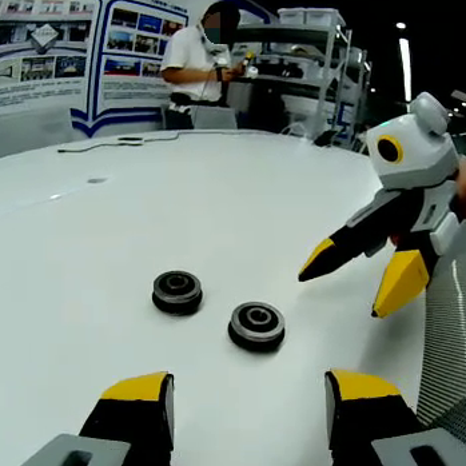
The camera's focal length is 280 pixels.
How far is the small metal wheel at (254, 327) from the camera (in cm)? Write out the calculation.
Real size ≈ 4.3 cm
Edge pixels: (228, 327), (285, 327)
Apparent size = 285 − 228 = 57 px
Depth = focal length × real size / apparent size = 280 × 4.3 / 57 = 21.1 cm
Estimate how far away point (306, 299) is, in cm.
27.0
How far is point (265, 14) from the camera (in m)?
2.951
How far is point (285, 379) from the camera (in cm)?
18.3
